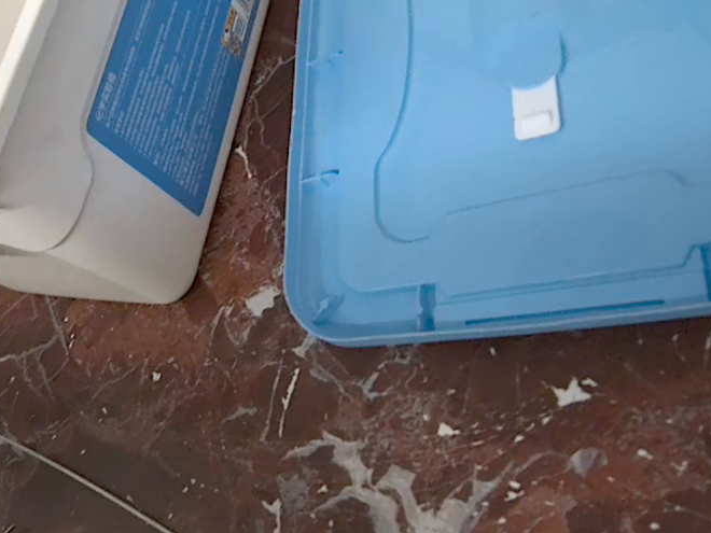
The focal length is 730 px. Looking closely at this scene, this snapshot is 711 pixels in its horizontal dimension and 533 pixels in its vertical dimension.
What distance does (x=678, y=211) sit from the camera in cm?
31.3

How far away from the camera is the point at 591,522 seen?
0.971ft

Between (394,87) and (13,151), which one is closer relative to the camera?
(13,151)

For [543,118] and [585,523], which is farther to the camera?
[543,118]

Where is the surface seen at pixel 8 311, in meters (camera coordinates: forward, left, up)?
(0.509, 0.261, -0.034)

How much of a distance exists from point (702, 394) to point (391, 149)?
165 mm

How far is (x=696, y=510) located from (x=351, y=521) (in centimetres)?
12.6

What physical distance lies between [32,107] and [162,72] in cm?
9.6

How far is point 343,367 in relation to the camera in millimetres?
362

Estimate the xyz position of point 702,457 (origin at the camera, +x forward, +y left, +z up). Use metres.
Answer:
(0.288, -0.110, -0.057)

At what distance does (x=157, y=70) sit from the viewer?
1.244 feet

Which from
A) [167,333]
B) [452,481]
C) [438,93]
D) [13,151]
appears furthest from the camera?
[167,333]

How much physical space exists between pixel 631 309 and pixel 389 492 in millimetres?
117

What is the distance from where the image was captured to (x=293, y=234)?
1.260ft

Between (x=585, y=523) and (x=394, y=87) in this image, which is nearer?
(x=585, y=523)

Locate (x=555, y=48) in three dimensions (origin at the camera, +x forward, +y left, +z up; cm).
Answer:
(36.1, -8.7, 9.6)

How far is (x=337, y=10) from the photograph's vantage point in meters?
0.439

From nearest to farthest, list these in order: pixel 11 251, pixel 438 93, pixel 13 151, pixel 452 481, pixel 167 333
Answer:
pixel 13 151, pixel 452 481, pixel 11 251, pixel 438 93, pixel 167 333

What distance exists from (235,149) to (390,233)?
13.4 cm

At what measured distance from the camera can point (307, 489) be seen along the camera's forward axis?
1.145ft

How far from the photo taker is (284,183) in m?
0.421

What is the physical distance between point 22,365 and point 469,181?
32.3 cm

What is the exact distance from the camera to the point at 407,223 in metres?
0.367
